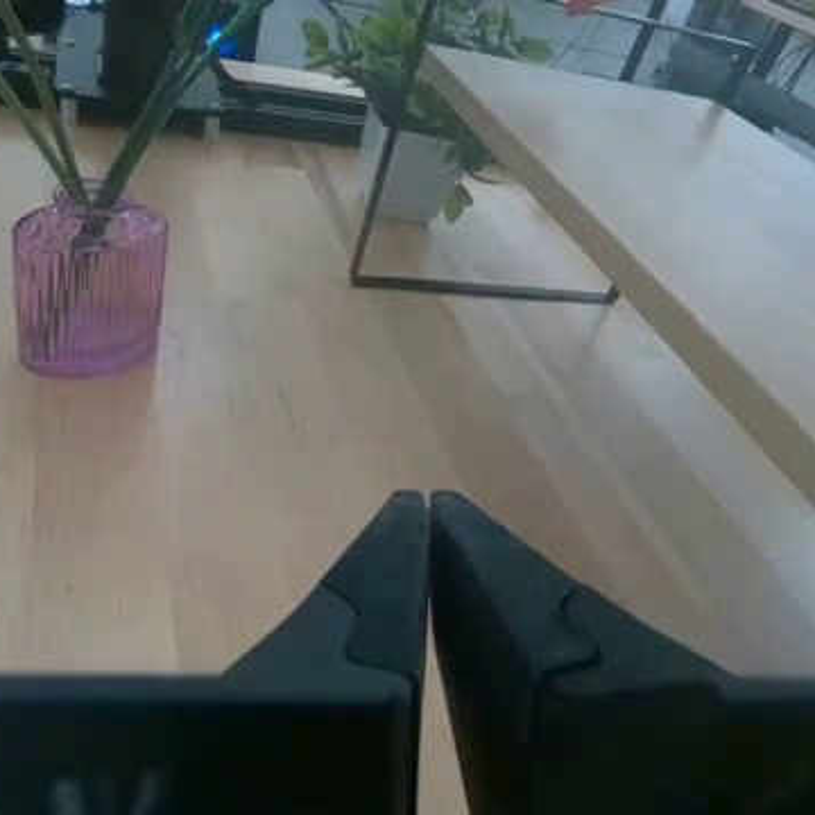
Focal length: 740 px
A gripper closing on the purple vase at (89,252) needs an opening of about 0.062m.
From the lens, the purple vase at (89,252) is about 0.298m away.
